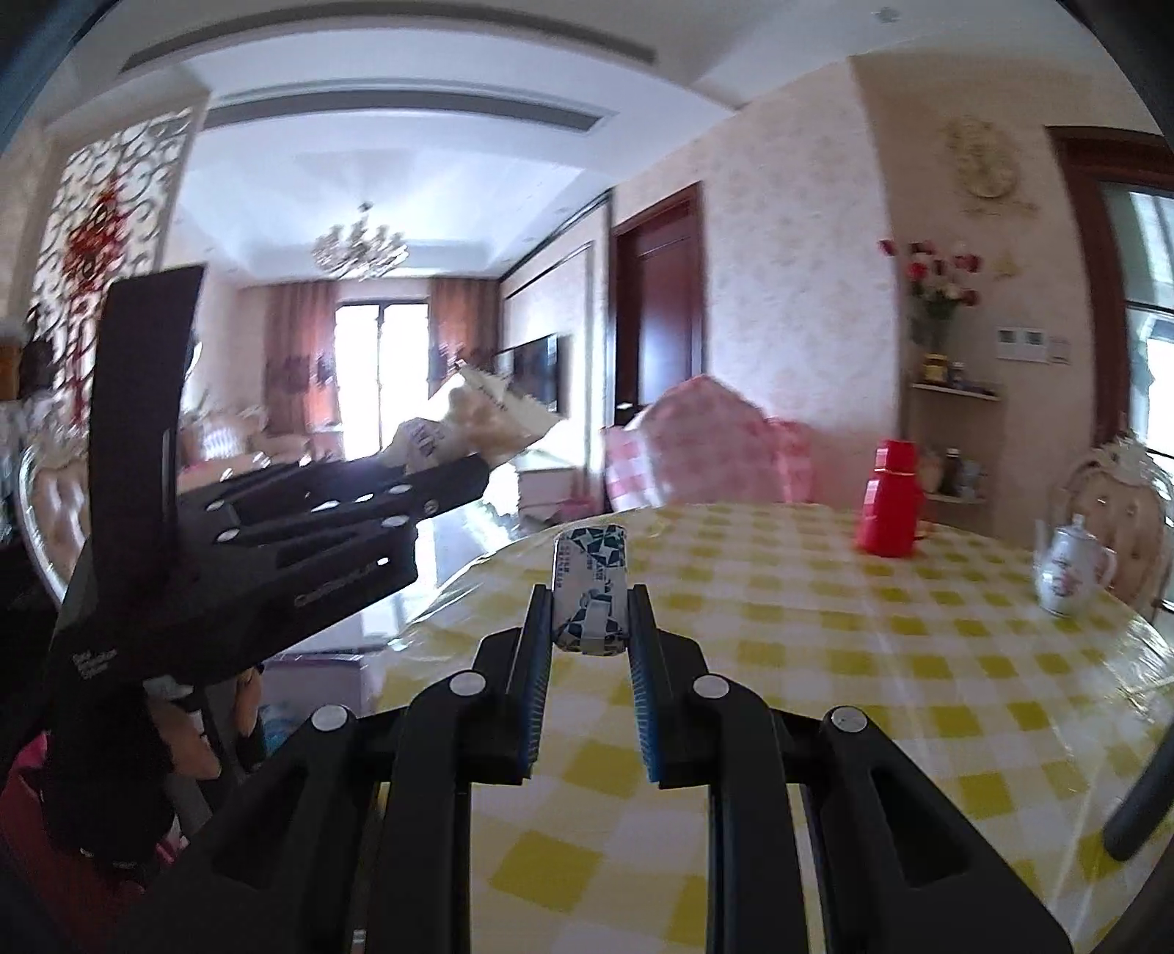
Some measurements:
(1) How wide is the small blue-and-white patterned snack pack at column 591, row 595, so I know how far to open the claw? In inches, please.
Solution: 0.8 in
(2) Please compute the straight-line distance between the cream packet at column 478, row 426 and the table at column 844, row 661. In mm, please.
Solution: 492 mm
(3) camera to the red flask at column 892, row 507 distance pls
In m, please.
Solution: 0.757 m
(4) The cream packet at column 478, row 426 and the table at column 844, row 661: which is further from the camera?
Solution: The table
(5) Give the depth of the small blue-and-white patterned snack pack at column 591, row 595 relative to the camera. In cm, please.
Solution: 12.4 cm
